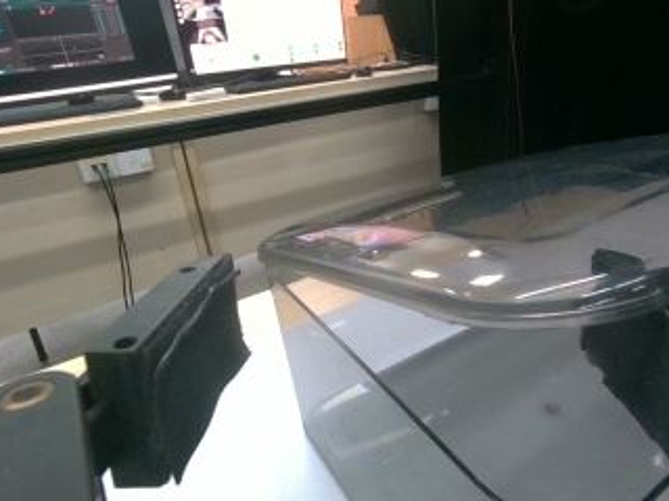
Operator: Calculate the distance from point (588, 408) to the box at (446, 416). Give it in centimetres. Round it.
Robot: Straight line: 7 cm.
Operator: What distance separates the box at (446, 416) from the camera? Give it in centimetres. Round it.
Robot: Roughly 24 cm from the viewpoint.
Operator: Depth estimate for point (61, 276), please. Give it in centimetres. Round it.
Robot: It's roughly 125 cm from the lens.
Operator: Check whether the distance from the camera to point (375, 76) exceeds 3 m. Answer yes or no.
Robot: no
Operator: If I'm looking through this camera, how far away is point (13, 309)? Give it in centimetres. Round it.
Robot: It's about 122 cm away.
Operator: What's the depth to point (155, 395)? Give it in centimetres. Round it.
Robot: About 7 cm from the camera.
